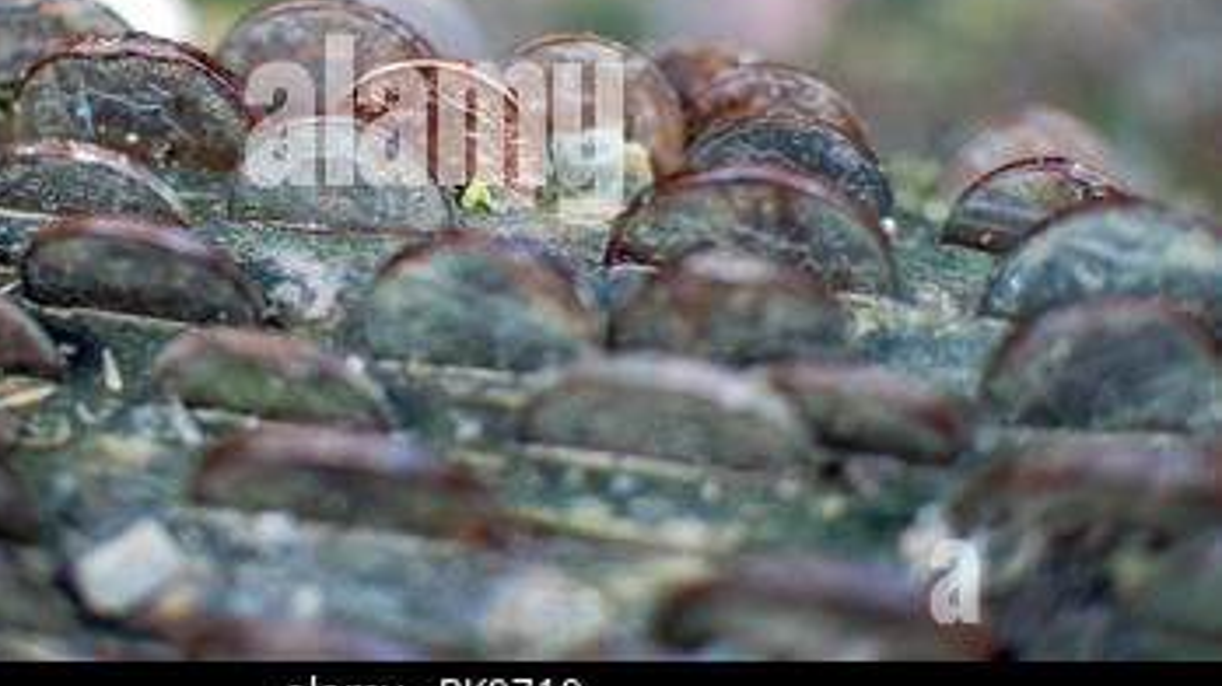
Depth estimate for the rusted coin seen at (x=814, y=614), please. Report lengths in metres.
0.160 metres
Point (x=519, y=467) is how far from the camera, in metres?
0.183 metres
From the camera, how far is point (x=519, y=456), in metres?
0.184 metres
